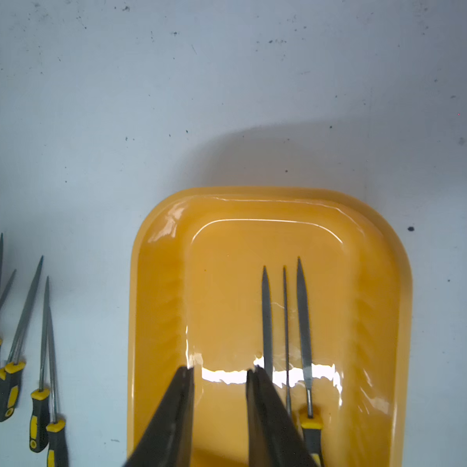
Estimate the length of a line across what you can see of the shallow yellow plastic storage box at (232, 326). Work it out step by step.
True span ≈ 17.3 cm
Opposite edges: (129, 325), (409, 329)
Span in the image = √((409 − 129)² + (329 − 325)²) = 280 px
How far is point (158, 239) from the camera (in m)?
0.195
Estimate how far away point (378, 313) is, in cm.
17.2
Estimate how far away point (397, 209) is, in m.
0.193
